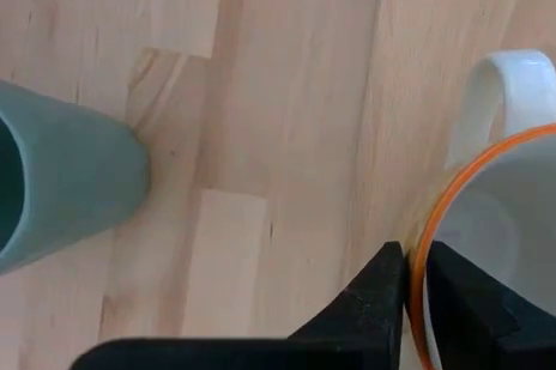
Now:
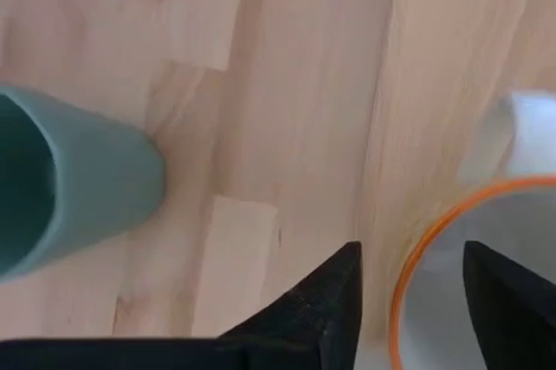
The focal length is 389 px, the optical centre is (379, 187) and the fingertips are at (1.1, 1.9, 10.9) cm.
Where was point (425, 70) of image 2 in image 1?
[418, 56]
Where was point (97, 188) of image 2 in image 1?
[71, 183]
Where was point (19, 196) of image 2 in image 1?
out of view
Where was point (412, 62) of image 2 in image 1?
[404, 49]
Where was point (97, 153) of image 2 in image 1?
[70, 146]
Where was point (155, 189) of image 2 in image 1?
[138, 183]
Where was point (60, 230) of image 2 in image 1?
[31, 227]
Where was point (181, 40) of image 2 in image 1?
[162, 25]
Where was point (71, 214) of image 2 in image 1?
[43, 210]
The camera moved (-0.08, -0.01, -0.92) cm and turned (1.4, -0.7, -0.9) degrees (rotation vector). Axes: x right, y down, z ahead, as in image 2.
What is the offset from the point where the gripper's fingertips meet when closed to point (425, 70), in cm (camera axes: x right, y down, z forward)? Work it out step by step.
Match in image 1: (418, 56)
Lens distortion: small
Without the rotation = (418, 56) rotated by (-1.4, 0.7, 0.9) degrees = (424, 67)
Disparity in y = 67 - 70 = -3 px, too small to triangulate
Estimated depth ≈ 20.5 cm
Right of the camera = (x - centre x) * depth / focal length = (425 - 379) * 20.5 / 389 = 2.4 cm
Down from the camera = (y - centre y) * depth / focal length = (70 - 187) * 20.5 / 389 = -6.2 cm
Offset = (right, down, depth) - fingertips = (2.4, -6.2, 20.5) - (1.1, 1.9, 10.9) = (1.3, -8.1, 9.6) cm
Would the fingertips close on that exact spot? no
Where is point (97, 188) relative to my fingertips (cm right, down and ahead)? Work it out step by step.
Match in image 1: (71, 183)
Lens distortion: small, but there's too little parallax to triangulate reliably
Estimated depth ≈ 17.5 cm
Right of the camera = (x - centre x) * depth / focal length = (97 - 379) * 17.5 / 389 = -12.7 cm
Down from the camera = (y - centre y) * depth / focal length = (188 - 187) * 17.5 / 389 = 0.0 cm
Offset = (right, down, depth) - fingertips = (-12.7, 0.0, 17.5) - (1.1, 1.9, 10.9) = (-13.8, -1.9, 6.6) cm
Would the fingertips close on that exact spot? no
